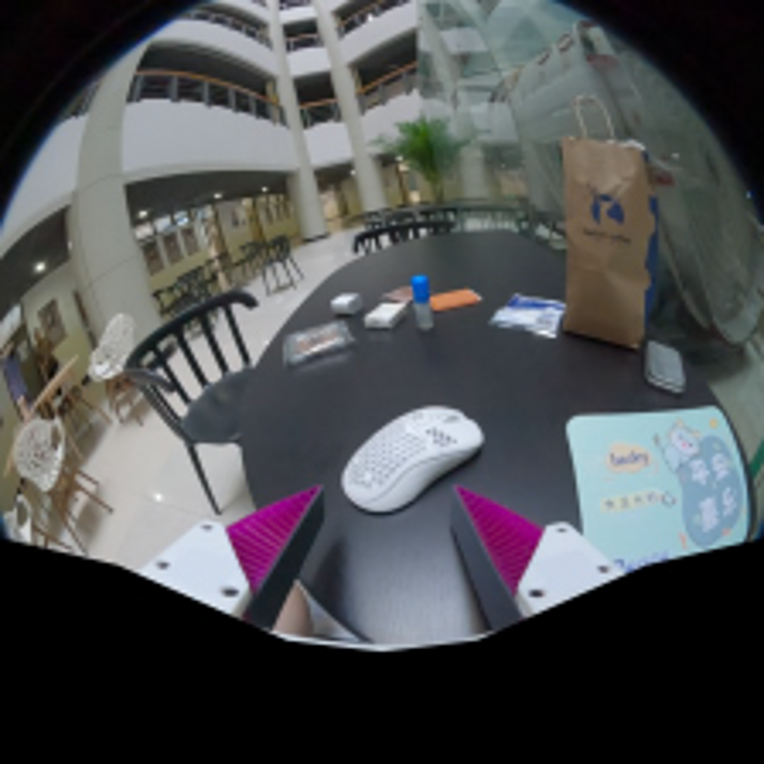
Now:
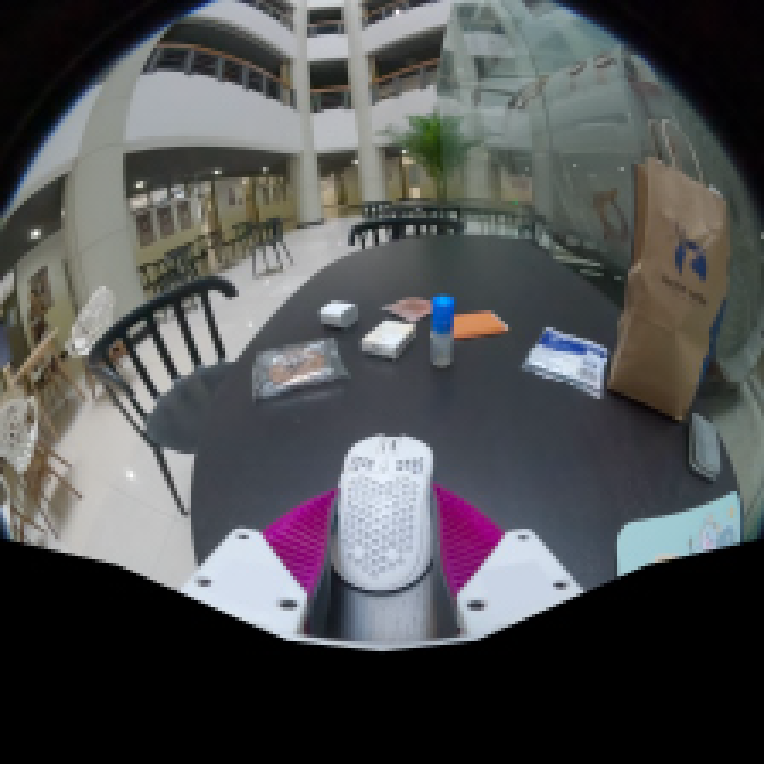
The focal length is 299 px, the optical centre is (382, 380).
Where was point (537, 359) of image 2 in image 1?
[501, 316]
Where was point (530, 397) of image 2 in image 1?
[493, 340]
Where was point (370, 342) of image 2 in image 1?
[370, 318]
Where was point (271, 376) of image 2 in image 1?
[297, 349]
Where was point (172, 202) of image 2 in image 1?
[176, 229]
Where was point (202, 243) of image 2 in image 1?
[212, 267]
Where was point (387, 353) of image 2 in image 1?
[384, 324]
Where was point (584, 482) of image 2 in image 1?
[534, 389]
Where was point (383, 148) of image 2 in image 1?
[378, 157]
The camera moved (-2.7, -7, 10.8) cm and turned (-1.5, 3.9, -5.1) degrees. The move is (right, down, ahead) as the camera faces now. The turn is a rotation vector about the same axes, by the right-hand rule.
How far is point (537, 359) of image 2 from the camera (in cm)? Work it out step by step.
Match in image 1: (501, 316)
Lens distortion: too large to triangulate
Depth by eye ≈ 33.7 cm
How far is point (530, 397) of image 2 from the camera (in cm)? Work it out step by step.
Match in image 1: (493, 340)
Lens distortion: too large to triangulate
Depth by eye ≈ 28.9 cm
